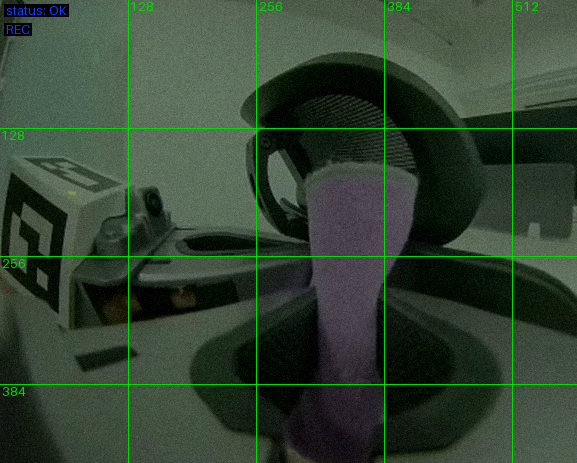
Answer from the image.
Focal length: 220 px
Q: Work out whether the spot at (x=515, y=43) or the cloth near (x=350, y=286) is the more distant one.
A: The spot at (x=515, y=43)
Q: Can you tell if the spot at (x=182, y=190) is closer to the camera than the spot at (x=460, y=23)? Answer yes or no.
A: Yes
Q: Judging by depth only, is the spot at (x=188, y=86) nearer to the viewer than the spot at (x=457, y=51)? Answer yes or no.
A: Yes
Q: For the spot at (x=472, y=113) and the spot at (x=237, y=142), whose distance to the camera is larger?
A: The spot at (x=472, y=113)
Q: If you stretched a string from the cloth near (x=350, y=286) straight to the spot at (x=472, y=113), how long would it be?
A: 4.02 meters
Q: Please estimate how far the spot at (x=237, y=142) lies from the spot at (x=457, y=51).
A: 3.89 meters
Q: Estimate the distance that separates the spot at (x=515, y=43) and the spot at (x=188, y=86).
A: 4.03 meters
